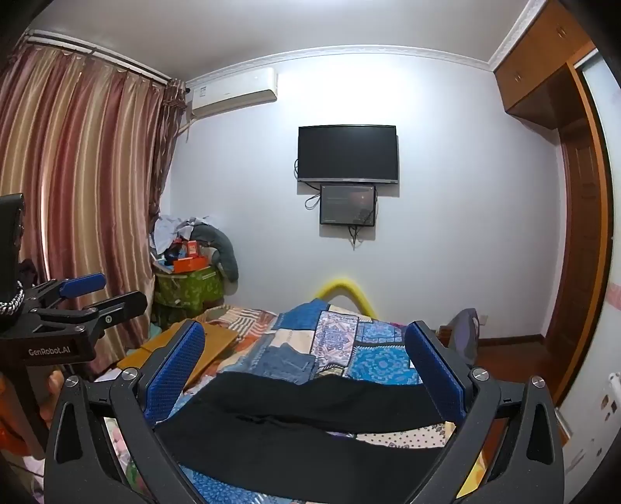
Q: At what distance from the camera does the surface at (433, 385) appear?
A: Roughly 0.086 meters.
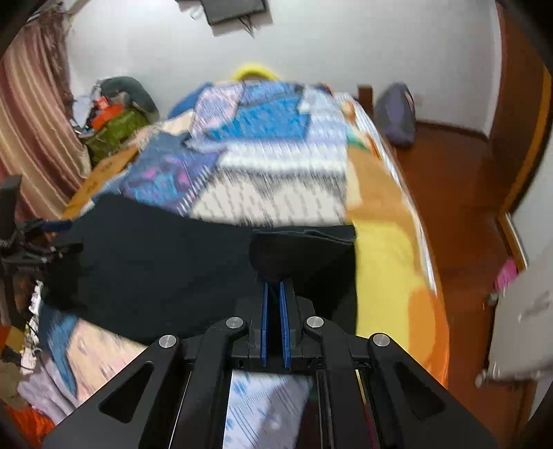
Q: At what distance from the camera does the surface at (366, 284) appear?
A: Roughly 0.208 meters.
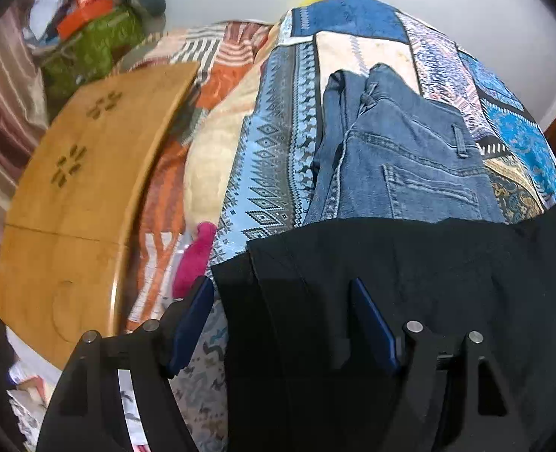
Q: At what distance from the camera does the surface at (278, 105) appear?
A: Roughly 0.245 meters.
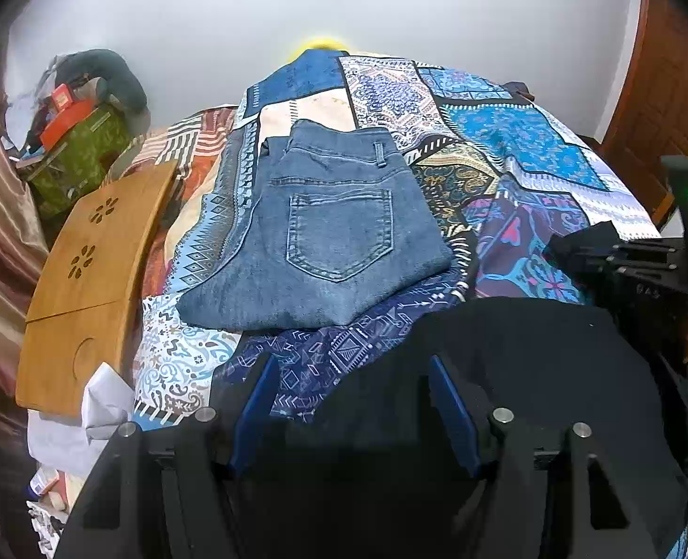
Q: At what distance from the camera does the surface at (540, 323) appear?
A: Roughly 0.137 meters.
